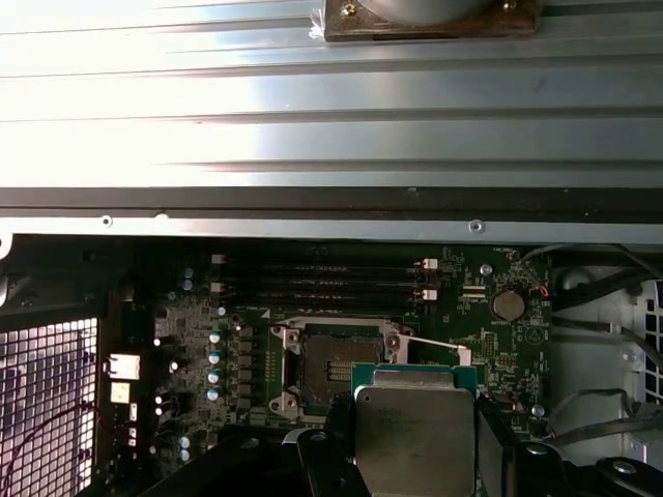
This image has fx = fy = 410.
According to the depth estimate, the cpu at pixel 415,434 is 13.7 centimetres from the camera.
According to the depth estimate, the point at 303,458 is 10.0 centimetres from the camera.
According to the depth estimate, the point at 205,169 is 32.9 centimetres from the camera.
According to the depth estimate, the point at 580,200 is 13.7 centimetres from the camera.
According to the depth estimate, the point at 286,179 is 31.9 centimetres from the camera.
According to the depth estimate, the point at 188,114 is 33.4 centimetres from the camera.
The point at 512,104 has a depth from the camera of 29.8 centimetres.
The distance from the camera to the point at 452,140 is 30.3 centimetres.
